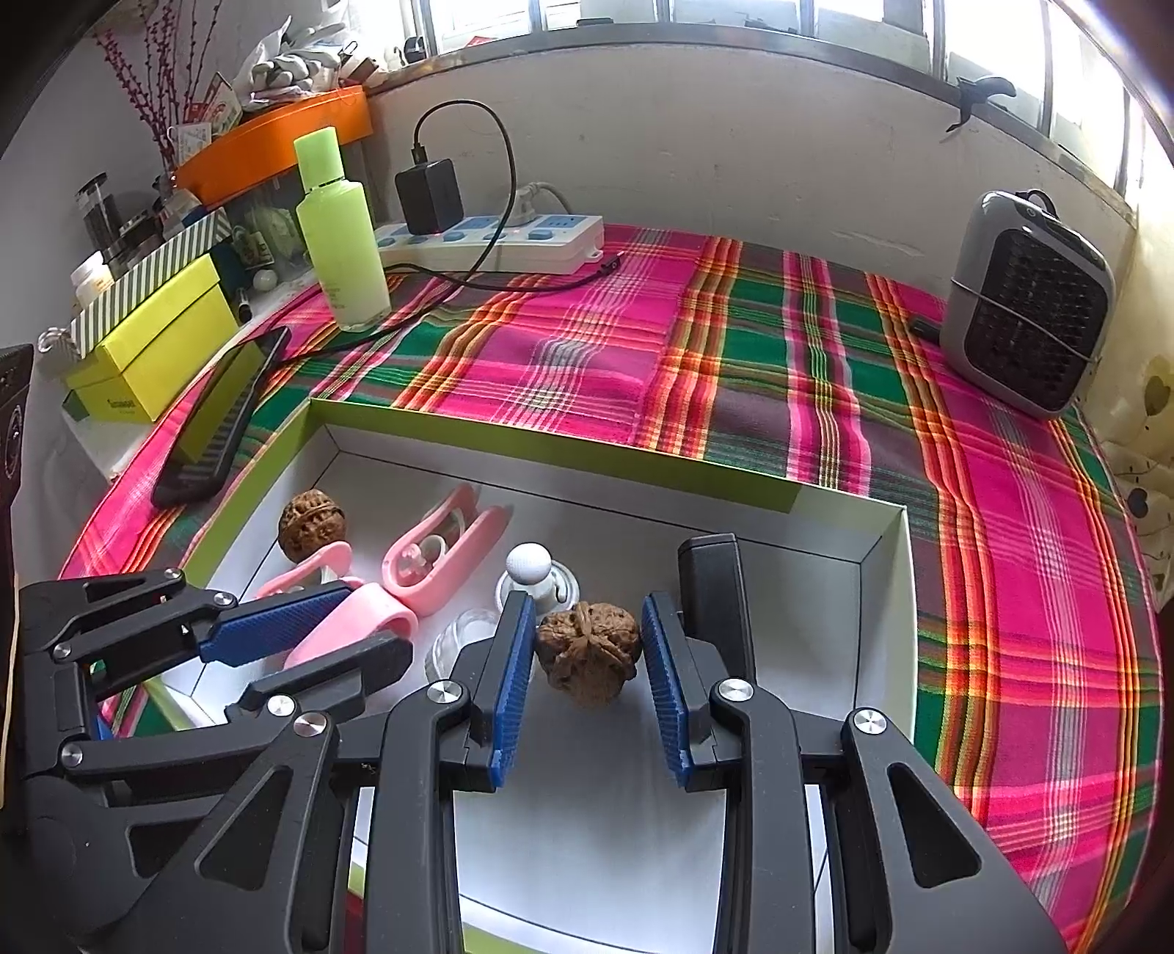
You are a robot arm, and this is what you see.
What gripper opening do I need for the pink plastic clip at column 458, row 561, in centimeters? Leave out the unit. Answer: 2.5
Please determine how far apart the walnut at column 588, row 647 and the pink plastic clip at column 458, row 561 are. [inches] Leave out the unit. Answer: 2.4
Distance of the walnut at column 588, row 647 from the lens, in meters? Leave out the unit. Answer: 0.103
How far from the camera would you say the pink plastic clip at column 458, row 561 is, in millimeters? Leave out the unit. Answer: 145
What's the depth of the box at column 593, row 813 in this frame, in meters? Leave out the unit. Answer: 0.104
